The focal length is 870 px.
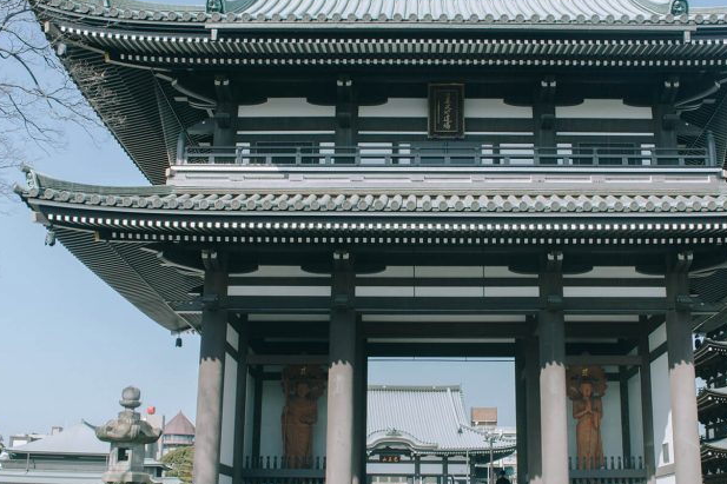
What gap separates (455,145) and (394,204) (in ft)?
11.9

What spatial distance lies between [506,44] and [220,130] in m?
6.38

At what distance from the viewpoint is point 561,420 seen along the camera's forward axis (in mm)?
16417

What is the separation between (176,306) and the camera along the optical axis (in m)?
17.9

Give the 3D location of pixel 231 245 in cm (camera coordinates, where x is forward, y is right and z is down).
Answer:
(1721, -256, 7)

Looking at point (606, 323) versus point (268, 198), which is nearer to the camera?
point (268, 198)

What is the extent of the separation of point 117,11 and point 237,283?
5900 mm

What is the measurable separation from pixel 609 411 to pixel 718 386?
24116 mm

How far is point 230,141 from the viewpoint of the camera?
19.2 meters

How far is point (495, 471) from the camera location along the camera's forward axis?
4241 centimetres

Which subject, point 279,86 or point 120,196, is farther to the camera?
point 279,86

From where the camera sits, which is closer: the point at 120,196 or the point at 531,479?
the point at 120,196

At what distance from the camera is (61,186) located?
15923mm

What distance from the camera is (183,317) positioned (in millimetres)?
21763

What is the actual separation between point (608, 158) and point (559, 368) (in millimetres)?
4884

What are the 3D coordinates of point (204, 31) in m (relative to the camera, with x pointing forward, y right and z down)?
(17.88, -3.19, -4.25)

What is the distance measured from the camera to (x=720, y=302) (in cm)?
1969

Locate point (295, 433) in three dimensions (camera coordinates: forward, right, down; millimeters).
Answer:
(19645, -1521, 4304)

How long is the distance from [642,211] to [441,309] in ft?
14.5

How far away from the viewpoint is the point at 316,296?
58.4 feet

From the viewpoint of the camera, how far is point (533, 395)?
19.3 metres
